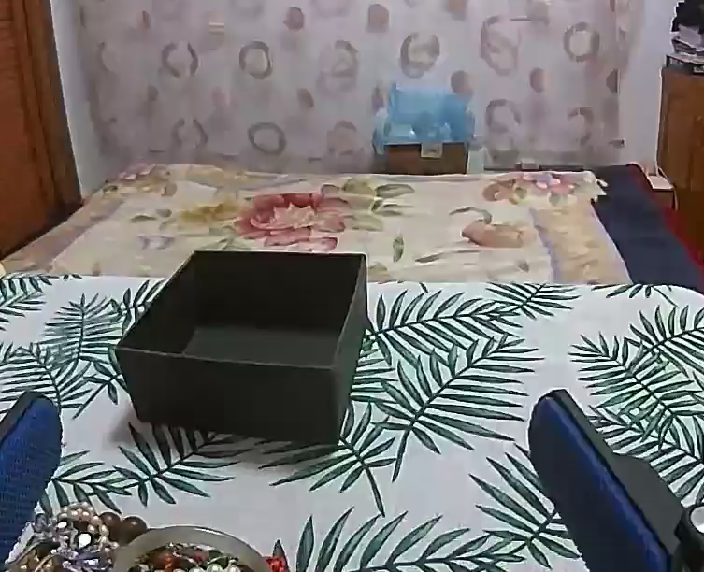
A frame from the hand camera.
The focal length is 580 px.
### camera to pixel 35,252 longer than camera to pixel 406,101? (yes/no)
No

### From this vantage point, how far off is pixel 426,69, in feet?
6.9

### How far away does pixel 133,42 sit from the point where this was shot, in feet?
6.8

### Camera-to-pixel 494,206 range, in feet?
4.4

